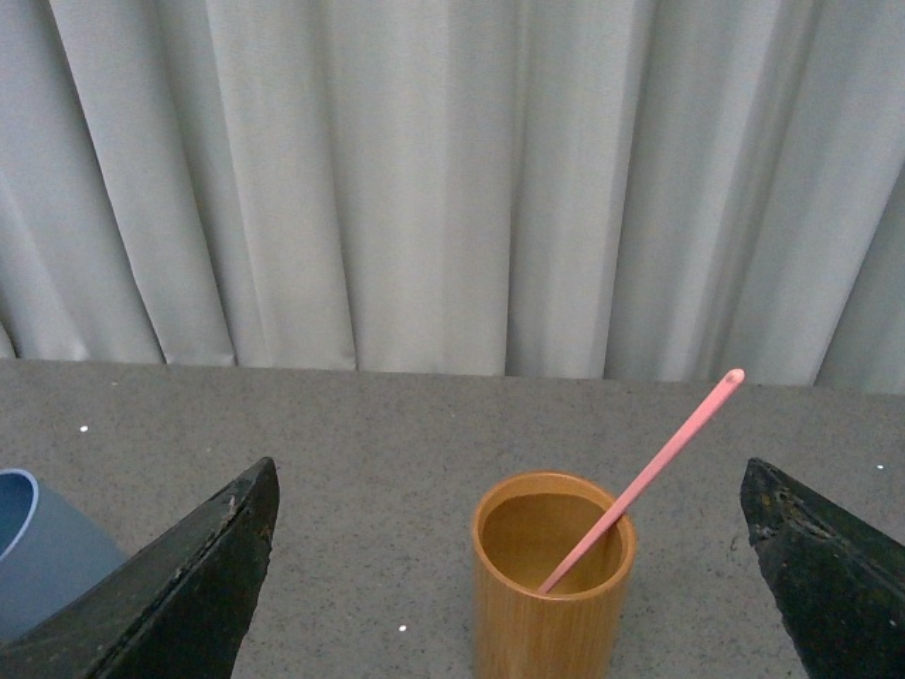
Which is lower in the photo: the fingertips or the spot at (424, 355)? The fingertips.
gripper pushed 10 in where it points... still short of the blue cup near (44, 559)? No.
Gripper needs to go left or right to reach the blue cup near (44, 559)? Left.
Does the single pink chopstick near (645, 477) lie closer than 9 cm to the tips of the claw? No.
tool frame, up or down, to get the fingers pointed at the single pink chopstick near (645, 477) Down.
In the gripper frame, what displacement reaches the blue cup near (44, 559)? Left 8.8 in, down 6.9 in, forward 4.8 in.
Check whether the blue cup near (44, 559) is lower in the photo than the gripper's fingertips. Yes.
